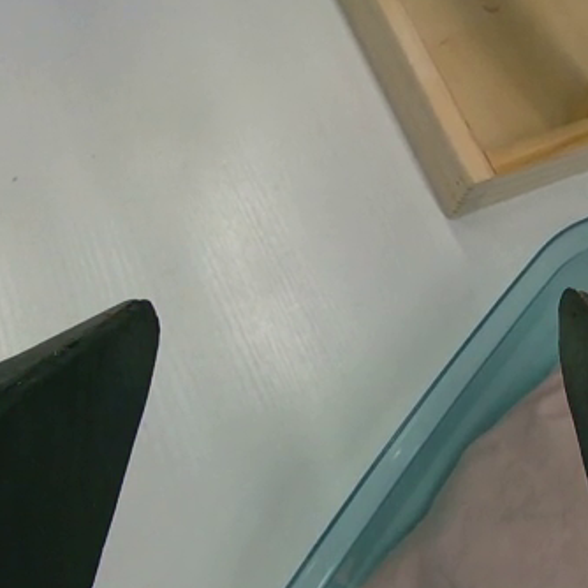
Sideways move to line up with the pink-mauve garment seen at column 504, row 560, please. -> My estimate is 2.4 in right.
